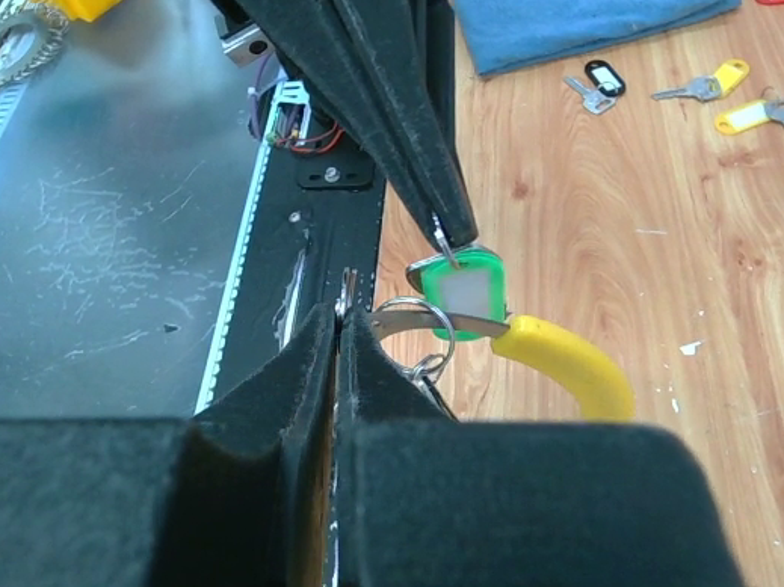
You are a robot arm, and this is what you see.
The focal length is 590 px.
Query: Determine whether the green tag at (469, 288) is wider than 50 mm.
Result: No.
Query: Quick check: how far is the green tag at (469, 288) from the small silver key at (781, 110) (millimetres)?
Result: 462 mm.
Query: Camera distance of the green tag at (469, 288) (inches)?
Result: 5.9 in.
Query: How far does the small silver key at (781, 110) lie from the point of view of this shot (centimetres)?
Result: 47.0 cm.
